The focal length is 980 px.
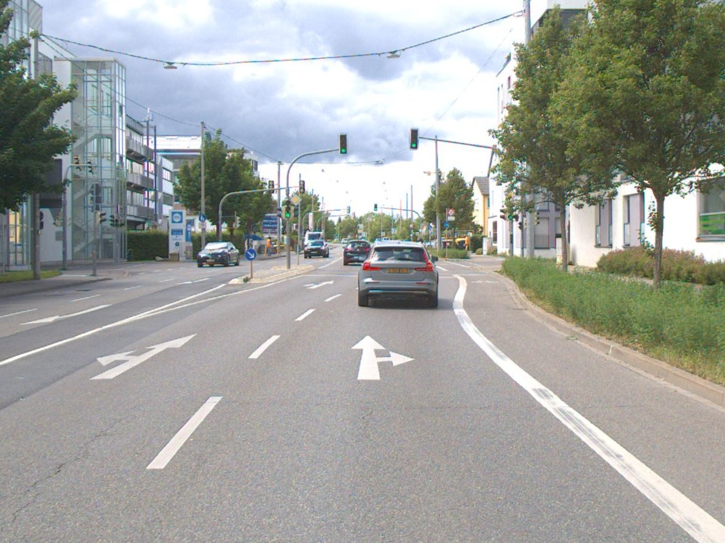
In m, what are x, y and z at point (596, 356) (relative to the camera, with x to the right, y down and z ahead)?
(3.19, 1.10, 13.34)

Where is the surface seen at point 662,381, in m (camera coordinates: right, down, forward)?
(3.37, 1.18, 10.98)

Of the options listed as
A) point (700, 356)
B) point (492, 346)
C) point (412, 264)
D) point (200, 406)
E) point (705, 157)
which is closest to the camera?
point (200, 406)

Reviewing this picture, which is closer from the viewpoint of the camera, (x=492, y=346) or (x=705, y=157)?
(x=492, y=346)

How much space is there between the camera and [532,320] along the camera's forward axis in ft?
62.8

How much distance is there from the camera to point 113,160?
238ft

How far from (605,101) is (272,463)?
11.8 m

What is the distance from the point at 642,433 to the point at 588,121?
972cm

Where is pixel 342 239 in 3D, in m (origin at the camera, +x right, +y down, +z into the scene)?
(-1.12, -1.73, 56.22)

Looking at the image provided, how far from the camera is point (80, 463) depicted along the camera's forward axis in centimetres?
678

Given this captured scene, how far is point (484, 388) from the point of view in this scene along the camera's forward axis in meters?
10.5

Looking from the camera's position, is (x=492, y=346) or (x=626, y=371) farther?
(x=492, y=346)

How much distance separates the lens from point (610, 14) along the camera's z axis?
1741 cm

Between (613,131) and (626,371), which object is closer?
(626,371)

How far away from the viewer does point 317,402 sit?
9404 millimetres

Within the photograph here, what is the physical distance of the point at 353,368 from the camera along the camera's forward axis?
1171 cm

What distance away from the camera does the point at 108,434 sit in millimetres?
7850

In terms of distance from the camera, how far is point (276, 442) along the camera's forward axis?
7.57m

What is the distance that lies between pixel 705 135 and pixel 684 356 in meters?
7.10

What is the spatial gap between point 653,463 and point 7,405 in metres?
5.84

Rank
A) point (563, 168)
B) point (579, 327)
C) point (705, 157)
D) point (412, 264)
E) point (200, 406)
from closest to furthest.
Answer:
point (200, 406), point (579, 327), point (705, 157), point (412, 264), point (563, 168)

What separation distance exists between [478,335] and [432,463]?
930 cm

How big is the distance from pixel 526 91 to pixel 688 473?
22.8 m
